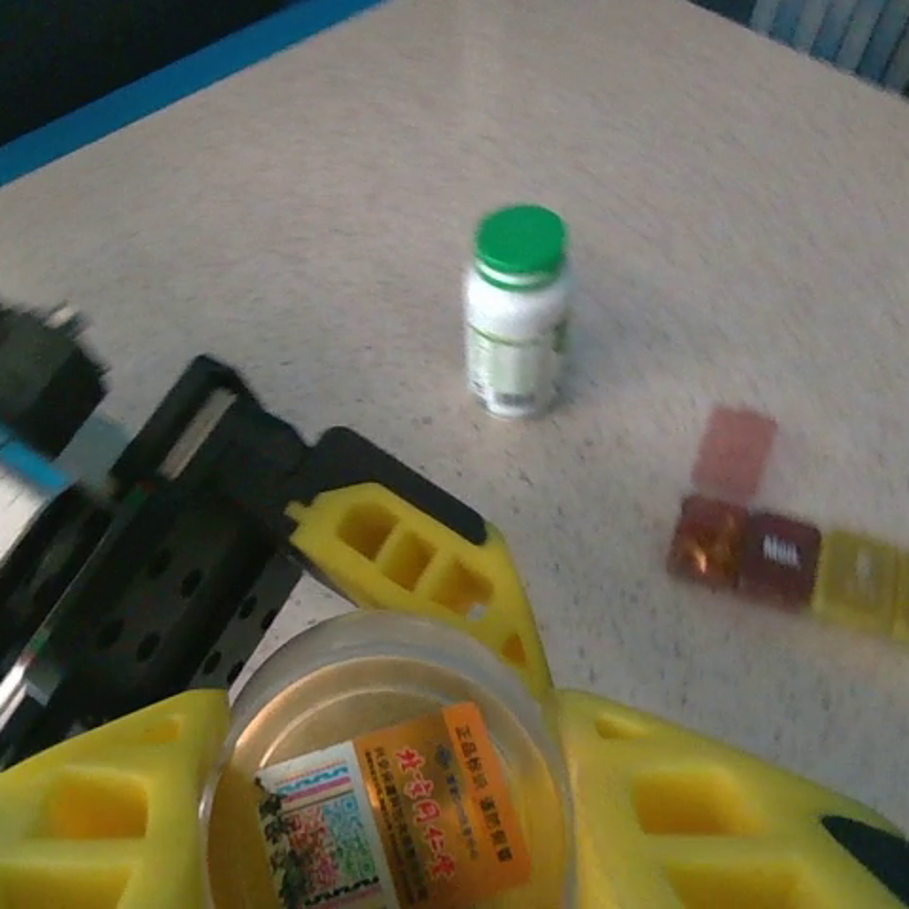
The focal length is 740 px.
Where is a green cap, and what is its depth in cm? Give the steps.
Pixel: (521, 239)
Edge pixels: (476, 247), (565, 247)
Apparent size = 565 - 476 = 89 px
True size ≈ 3.7 cm
Distance from the camera = focal length × true size / apparent size = 740 × 3.7 / 89 = 30.8 cm
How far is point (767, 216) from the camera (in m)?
0.452
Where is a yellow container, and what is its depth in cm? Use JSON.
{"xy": [900, 591], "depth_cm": 29.8}
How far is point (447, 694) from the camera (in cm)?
7.2
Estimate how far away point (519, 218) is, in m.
0.322
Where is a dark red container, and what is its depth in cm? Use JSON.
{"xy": [750, 553], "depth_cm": 31.6}
